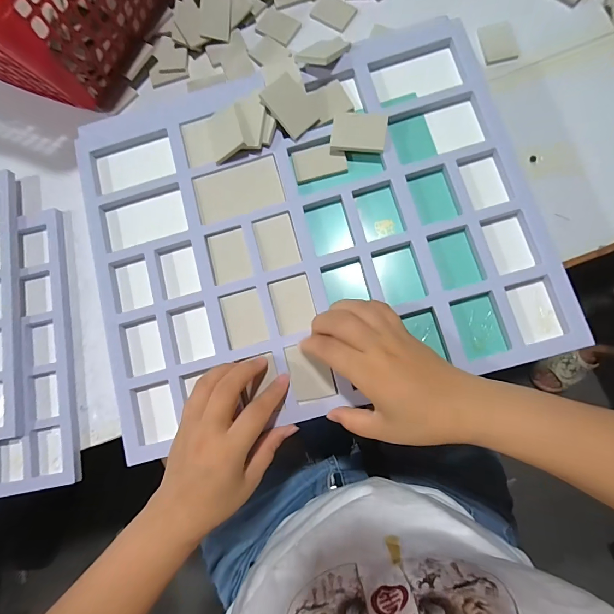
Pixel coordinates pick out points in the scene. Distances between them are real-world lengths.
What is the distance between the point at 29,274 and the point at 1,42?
0.254 meters

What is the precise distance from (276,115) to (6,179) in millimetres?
397

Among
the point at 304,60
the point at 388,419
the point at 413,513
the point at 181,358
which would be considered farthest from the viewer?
the point at 304,60

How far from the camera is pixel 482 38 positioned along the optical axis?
0.471 meters

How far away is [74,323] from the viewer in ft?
1.504

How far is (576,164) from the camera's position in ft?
1.405

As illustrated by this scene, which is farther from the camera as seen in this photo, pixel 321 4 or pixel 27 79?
pixel 321 4

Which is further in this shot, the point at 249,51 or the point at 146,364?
the point at 249,51

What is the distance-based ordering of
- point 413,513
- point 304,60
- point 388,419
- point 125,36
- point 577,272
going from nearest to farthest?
point 388,419 → point 413,513 → point 304,60 → point 125,36 → point 577,272

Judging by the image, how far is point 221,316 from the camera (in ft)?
1.128

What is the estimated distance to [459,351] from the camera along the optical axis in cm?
31.2

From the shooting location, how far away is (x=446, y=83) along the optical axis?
1.228ft

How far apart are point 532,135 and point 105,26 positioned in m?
0.552

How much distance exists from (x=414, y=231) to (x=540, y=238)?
112 millimetres

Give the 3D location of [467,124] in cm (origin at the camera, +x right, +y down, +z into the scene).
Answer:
(16.3, -18.4, 36.4)

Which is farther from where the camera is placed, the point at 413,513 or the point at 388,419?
the point at 413,513

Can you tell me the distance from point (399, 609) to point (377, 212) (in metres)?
0.314

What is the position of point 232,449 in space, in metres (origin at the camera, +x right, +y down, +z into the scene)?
(-0.058, 0.111, 0.272)

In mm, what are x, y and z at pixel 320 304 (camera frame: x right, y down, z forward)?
(13, -2, 342)

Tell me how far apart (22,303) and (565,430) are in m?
0.605

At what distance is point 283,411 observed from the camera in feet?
1.056

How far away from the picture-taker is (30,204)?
0.504 m

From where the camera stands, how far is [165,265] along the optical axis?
372 mm
